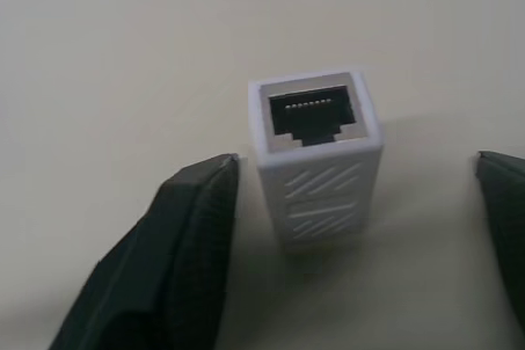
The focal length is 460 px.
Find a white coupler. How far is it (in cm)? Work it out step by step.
Pixel: (316, 153)
Edges: (257, 169), (381, 151)
Size in pixels = √((381 − 257)² + (169 − 151)²) = 125 px
Physical size ≈ 2.1 cm
Depth = focal length × physical size ÷ size in pixels = 460 × 2.1 ÷ 125 = 7.7 cm
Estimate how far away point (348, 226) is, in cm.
9.1
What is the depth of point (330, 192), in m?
0.084
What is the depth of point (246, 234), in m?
0.096
